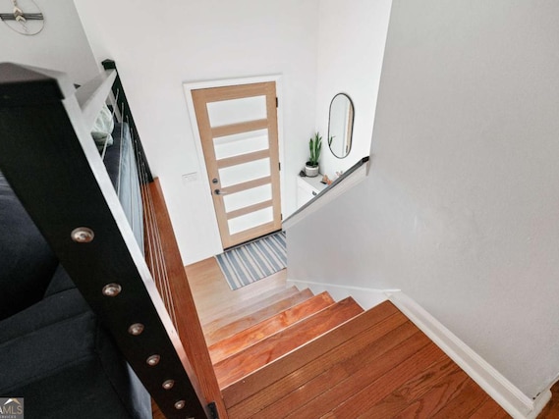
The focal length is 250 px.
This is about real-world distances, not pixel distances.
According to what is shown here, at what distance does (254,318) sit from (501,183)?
7.82ft

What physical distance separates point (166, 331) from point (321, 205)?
143cm

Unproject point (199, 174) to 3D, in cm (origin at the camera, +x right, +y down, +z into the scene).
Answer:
(-94, -42, 296)

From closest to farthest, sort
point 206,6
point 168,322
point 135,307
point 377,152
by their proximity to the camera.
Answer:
point 135,307 < point 168,322 < point 377,152 < point 206,6

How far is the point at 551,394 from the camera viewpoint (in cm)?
91

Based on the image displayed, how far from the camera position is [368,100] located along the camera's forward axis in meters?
2.54

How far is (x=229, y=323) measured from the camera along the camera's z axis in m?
2.62

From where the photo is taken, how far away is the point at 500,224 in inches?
31.0

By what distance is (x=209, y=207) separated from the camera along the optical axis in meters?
3.22

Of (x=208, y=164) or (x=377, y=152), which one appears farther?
(x=208, y=164)

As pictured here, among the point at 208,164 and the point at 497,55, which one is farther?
the point at 208,164

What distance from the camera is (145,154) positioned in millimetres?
2590

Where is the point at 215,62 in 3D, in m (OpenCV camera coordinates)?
(-0.65, -1.48, 2.54)

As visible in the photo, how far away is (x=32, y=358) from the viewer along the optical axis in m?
0.37

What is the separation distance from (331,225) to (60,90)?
1606 millimetres

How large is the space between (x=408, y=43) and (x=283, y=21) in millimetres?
2280

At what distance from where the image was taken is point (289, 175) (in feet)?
11.8

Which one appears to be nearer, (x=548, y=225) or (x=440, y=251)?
(x=548, y=225)

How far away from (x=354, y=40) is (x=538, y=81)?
2.30 m

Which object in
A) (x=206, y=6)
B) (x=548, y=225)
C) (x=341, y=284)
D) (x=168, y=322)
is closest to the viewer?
(x=168, y=322)

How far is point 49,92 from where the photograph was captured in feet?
0.78

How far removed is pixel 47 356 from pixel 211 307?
8.86 ft

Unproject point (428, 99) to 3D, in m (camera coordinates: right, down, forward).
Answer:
(0.52, -0.38, 0.89)
